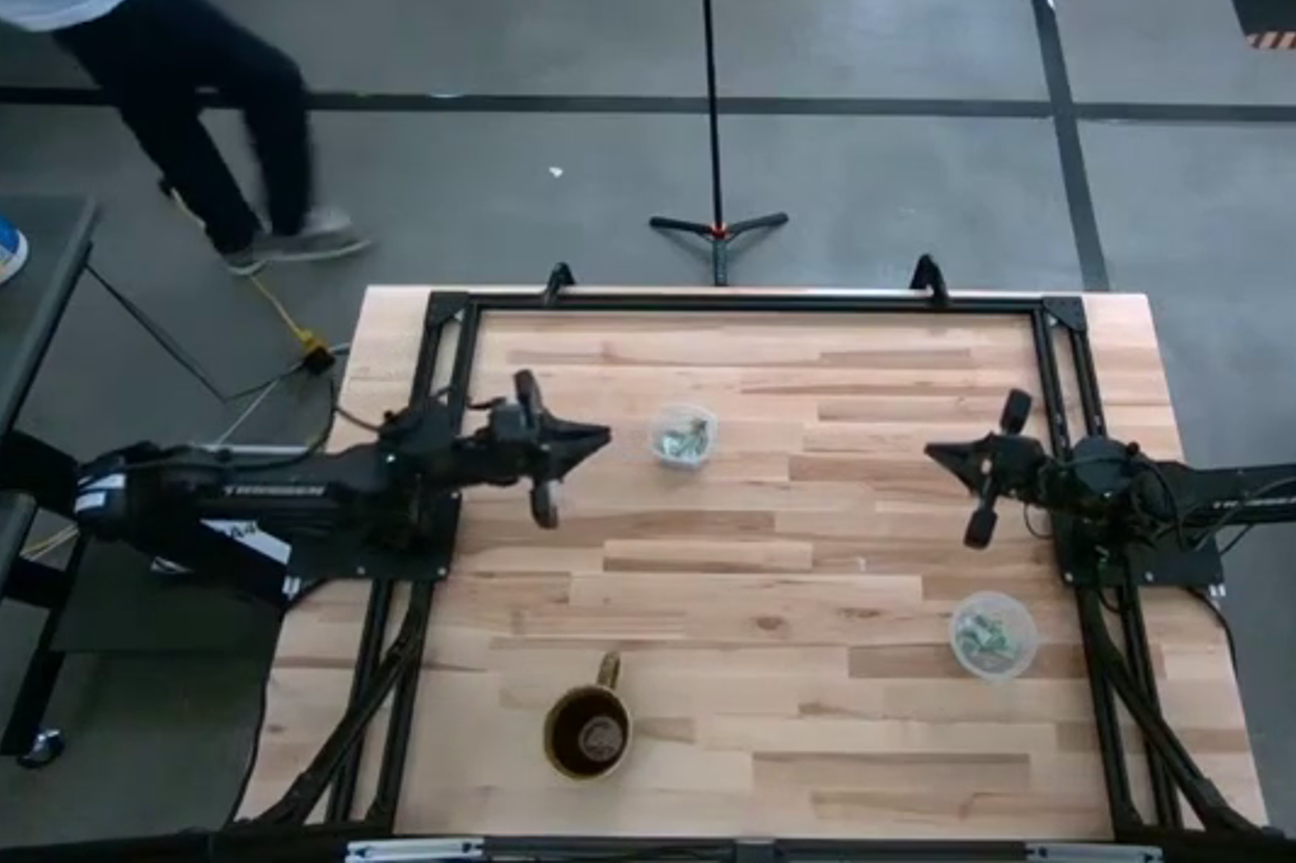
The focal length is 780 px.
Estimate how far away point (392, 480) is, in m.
0.843
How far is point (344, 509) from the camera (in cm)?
88.9
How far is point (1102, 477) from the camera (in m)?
0.785
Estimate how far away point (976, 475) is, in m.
0.885
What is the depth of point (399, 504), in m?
0.855
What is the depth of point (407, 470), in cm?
82.6
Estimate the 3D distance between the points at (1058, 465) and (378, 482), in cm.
75.3
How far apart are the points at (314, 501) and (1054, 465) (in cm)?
83.5
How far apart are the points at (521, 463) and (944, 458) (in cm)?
48.7
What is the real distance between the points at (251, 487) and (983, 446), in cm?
78.7
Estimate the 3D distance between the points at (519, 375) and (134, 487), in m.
0.390
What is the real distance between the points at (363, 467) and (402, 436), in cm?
9.0
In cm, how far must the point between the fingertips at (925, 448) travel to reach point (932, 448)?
1.0
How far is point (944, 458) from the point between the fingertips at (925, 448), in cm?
2.9
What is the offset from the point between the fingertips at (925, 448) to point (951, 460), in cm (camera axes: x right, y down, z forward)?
2.6, 1.4, -2.3
